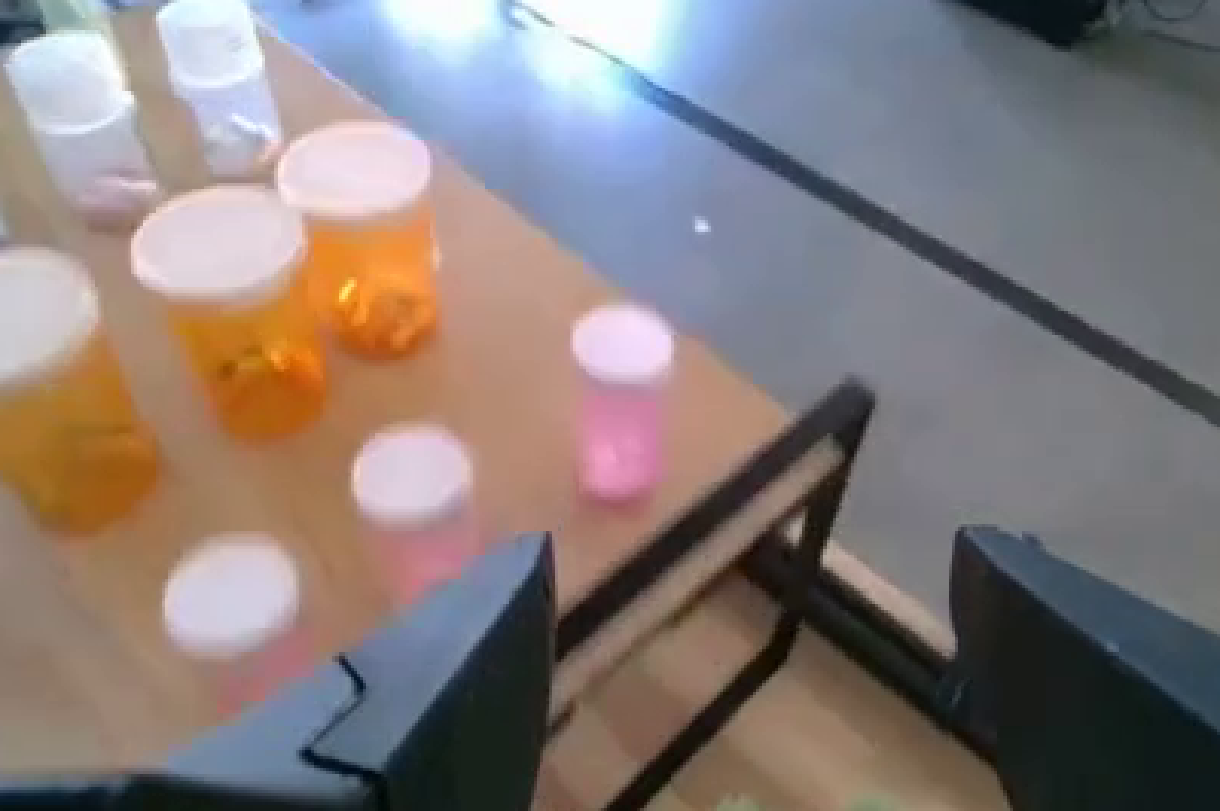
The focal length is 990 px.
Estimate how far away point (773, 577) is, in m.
0.443
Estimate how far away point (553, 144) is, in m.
2.140
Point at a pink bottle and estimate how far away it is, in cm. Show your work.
Location: (626, 339)
Endpoints: (584, 403), (666, 403)
Size in the image = 666 − 584 = 82 px
Actual size ≈ 2.3 cm
Distance = focal length × actual size / size in the image = 990 × 2.3 / 82 = 27.8 cm
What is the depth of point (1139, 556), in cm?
152.6
